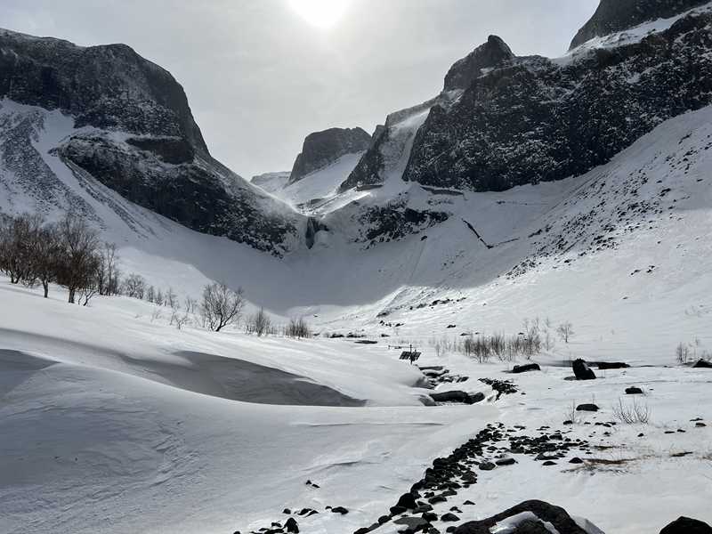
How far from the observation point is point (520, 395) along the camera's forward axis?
598 inches

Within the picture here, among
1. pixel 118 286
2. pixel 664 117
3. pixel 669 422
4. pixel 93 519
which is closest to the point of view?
pixel 93 519

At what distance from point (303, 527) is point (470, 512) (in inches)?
74.2

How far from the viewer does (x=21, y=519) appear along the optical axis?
4.97m

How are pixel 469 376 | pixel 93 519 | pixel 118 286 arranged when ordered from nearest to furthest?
pixel 93 519
pixel 469 376
pixel 118 286

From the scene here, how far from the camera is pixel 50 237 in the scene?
37.4m

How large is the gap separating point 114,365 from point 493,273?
51.2 m

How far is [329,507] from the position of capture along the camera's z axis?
218 inches

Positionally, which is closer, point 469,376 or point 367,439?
point 367,439

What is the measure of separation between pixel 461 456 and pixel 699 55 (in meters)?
85.3

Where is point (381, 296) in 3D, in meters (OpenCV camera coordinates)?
(3.90, 4.59, 67.06)

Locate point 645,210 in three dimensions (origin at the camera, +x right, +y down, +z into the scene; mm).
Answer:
(29590, -5773, 44500)

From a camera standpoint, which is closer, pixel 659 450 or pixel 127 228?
pixel 659 450

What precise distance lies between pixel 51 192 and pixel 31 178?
190 inches

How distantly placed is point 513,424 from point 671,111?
77368 millimetres

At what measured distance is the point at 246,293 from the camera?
238 ft

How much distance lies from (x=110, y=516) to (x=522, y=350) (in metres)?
25.4

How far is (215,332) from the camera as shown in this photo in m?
18.3

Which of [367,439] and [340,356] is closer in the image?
[367,439]

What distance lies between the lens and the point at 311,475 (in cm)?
665

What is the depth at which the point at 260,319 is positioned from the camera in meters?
39.1

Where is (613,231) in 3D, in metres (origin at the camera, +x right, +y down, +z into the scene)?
(26.78, -3.65, 45.28)

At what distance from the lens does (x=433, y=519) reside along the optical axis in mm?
4617
